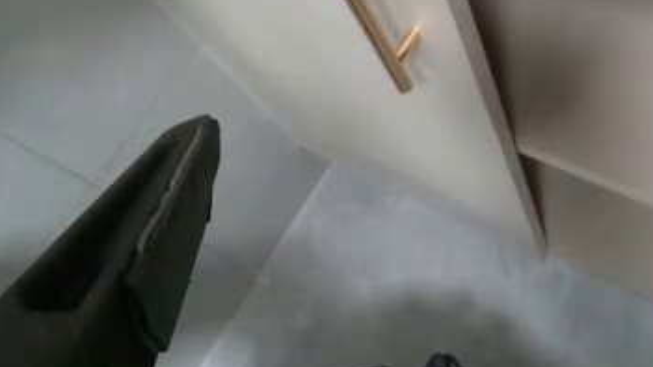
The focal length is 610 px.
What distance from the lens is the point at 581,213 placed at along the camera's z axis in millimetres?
754

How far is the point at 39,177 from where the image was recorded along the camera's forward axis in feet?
2.19

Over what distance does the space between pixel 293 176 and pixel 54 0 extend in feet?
1.54

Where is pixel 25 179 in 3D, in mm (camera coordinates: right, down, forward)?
(-300, -5, 657)

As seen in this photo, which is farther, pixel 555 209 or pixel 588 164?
pixel 555 209

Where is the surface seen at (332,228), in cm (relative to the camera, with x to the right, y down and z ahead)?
(1.5, 7.5, 104.7)

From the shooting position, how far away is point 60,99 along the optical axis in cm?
64.4

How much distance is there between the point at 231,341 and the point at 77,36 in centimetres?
63.1

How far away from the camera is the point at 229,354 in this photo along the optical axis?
3.569 feet

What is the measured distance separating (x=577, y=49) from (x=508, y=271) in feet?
1.38

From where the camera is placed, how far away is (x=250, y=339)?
1074mm

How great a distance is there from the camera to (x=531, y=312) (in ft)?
2.76

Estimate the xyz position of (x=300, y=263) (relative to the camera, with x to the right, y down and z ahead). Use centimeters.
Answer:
(-3.9, 13.6, 106.0)

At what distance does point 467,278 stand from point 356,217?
0.22 meters

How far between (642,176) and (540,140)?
0.10m

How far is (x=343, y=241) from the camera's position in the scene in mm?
1028

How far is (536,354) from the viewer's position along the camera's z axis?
2.684ft

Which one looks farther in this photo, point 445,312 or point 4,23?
point 445,312

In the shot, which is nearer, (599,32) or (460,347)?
(599,32)

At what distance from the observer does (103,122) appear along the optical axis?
687 mm

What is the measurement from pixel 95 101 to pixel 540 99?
1.505 feet
